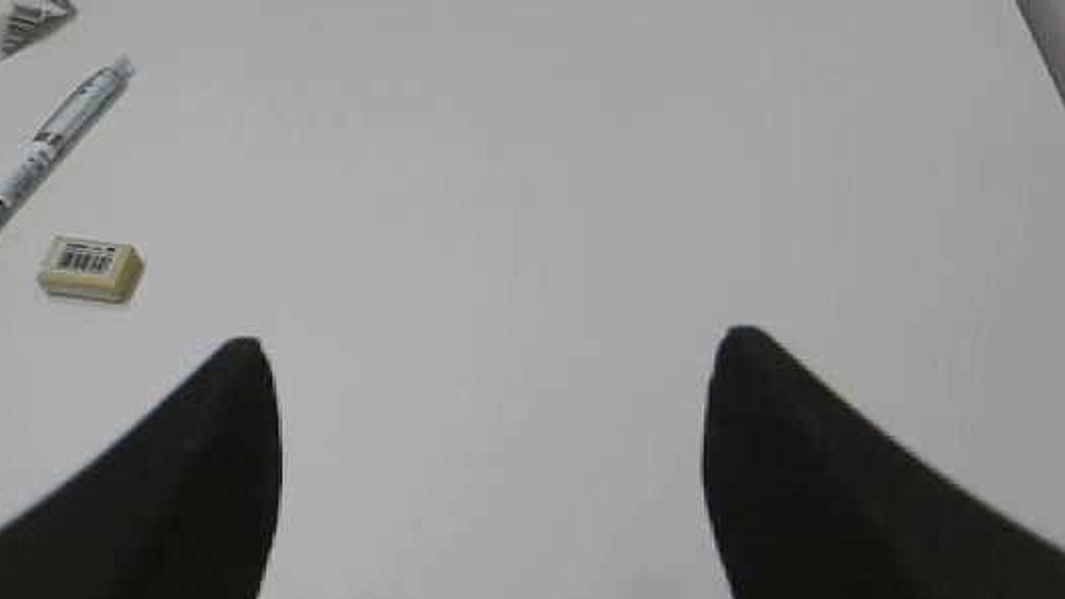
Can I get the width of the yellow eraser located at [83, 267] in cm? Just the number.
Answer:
2.2
